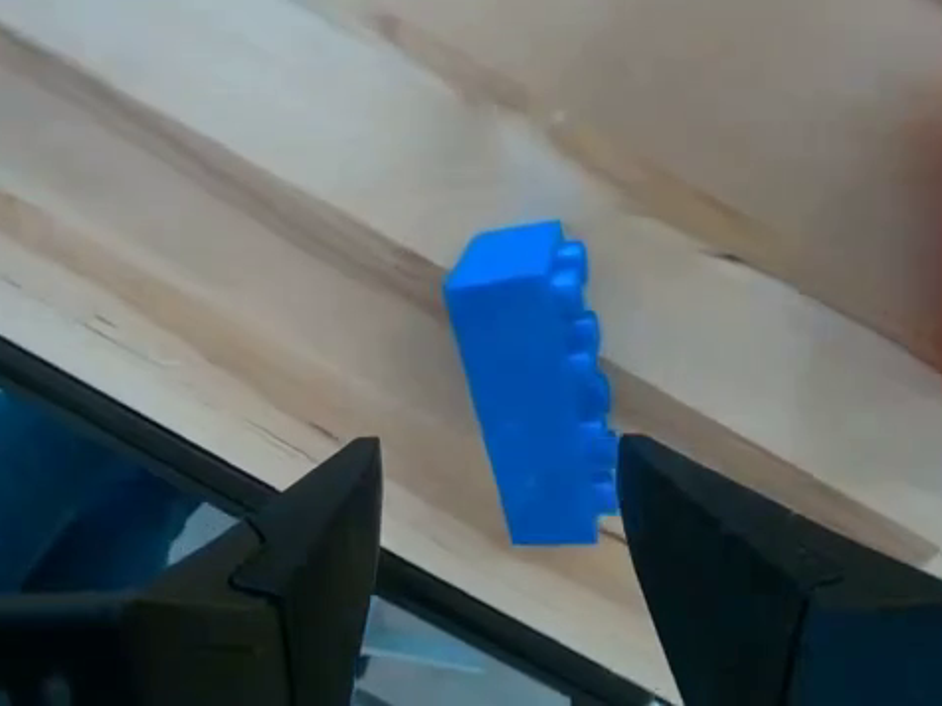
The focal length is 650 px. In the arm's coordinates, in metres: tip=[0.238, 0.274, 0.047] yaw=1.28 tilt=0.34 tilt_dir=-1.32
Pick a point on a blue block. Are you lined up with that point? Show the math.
Blue block: at (523, 321)
Going straight down, the gripper lands at: (529, 398)
Error right in the picture: about -0.002 m
Error up in the picture: about 0.017 m
Picture right, in the arm's axes = (cos(yaw), sin(yaw)) = (cos(1.28), sin(1.28)) = (0.287, 0.958)
Picture up, in the arm's axes = (-sin(yaw), cos(yaw)) = (-0.958, 0.287)
Move = error right * picture right + error up * picture up = -0.002 * (0.287, 0.958) + 0.017 * (-0.958, 0.287) = (-0.017, 0.003) m
New position = tip + move = (0.238, 0.274) + (-0.017, 0.003) = (0.221, 0.277) m
Distance to move = sqrt((-0.017)^2 + 0.003^2) = 0.017 m
Lined up (within 0.02 m)? 0.017 < 0.02, so yes
